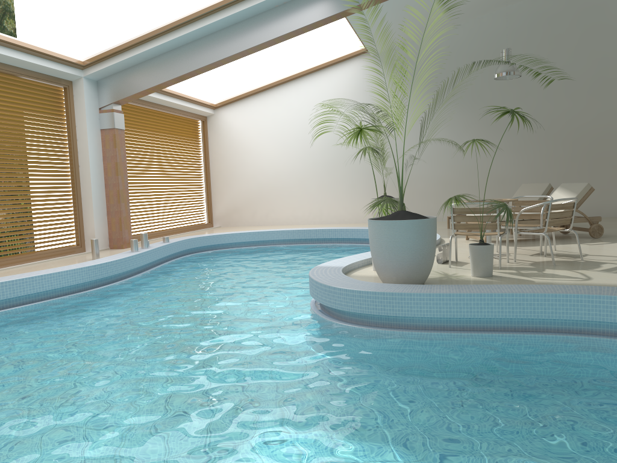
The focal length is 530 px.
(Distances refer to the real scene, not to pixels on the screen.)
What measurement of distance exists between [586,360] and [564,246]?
4.33 meters

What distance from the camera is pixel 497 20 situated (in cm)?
1241

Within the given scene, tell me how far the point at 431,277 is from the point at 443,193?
313 inches

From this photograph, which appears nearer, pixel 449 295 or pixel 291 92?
pixel 449 295

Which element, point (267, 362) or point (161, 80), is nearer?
point (267, 362)

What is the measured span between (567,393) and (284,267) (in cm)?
563

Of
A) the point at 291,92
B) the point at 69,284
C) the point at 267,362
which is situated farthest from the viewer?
the point at 291,92

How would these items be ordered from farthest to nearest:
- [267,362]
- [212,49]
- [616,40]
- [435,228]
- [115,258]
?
1. [616,40]
2. [212,49]
3. [115,258]
4. [435,228]
5. [267,362]

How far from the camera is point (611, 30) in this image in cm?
1183

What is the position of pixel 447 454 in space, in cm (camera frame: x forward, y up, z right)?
(243, -101, 63)

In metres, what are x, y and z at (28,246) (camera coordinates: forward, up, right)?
(19.65, -0.57, -10.32)

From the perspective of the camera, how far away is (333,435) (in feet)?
8.74

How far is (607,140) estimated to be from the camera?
39.5 feet

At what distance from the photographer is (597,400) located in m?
2.94

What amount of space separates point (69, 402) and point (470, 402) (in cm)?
238

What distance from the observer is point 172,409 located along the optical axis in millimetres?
3081

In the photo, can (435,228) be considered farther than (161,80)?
No

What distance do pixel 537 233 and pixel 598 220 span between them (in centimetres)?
298

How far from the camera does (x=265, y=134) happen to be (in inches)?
555

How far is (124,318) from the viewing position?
5422 mm

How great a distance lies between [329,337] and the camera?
173 inches

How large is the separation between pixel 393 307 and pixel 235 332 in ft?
4.54

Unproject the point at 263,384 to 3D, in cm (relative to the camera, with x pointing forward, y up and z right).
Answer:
(340, -98, -29)
